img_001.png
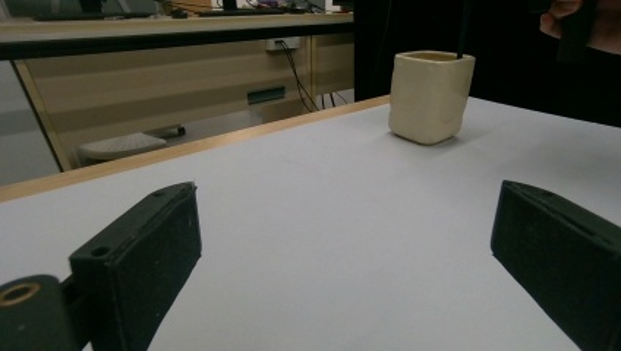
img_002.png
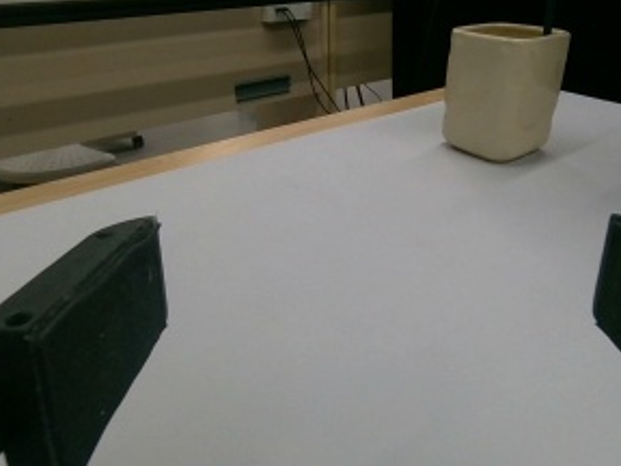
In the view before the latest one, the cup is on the right.
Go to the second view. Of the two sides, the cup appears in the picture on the right.
